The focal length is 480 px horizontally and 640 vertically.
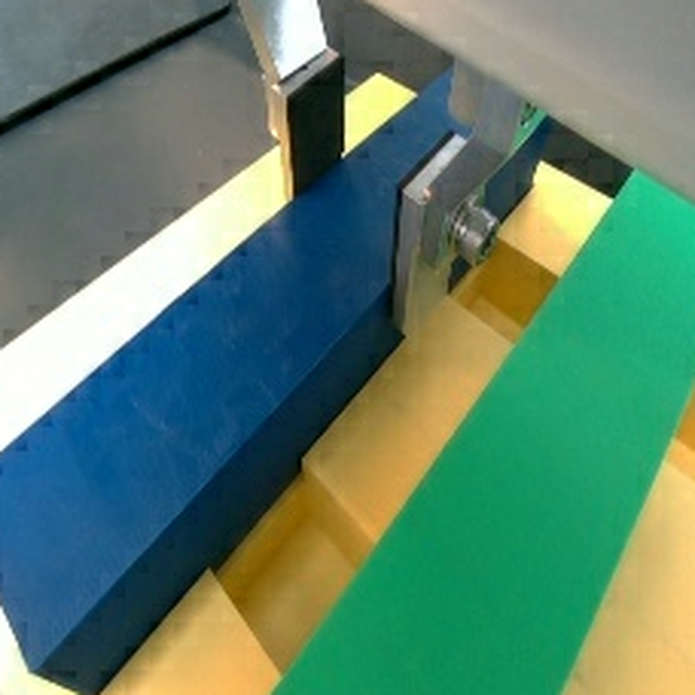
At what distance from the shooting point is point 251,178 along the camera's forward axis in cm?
20.2

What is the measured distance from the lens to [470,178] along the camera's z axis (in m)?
0.120

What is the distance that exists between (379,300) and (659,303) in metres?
0.074

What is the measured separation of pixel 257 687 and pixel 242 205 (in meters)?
0.136

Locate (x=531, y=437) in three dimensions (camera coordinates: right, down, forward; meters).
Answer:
(0.041, 0.015, 0.106)

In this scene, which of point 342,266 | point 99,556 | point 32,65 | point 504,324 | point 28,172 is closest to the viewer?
point 99,556

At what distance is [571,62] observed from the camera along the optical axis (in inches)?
2.46

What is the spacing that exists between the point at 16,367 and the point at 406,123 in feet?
0.492

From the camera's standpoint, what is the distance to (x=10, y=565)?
99 mm

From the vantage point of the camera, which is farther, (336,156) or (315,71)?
(336,156)

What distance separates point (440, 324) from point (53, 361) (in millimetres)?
128

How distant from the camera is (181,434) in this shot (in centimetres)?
11.5

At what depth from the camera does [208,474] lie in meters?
0.110

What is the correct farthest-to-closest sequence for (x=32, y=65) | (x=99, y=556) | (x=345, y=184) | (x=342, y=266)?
(x=32, y=65), (x=345, y=184), (x=342, y=266), (x=99, y=556)

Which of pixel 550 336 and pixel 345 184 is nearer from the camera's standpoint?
pixel 550 336

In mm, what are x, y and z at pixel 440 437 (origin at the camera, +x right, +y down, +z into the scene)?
(27, 20, 139)

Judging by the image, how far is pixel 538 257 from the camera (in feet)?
0.586

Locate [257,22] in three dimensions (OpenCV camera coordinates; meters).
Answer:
(-0.025, -0.068, 0.132)

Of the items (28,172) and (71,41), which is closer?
(28,172)

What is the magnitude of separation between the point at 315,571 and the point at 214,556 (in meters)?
0.032

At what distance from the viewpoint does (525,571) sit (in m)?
0.092

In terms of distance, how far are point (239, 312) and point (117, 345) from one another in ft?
0.169

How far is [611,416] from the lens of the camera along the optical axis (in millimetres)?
109
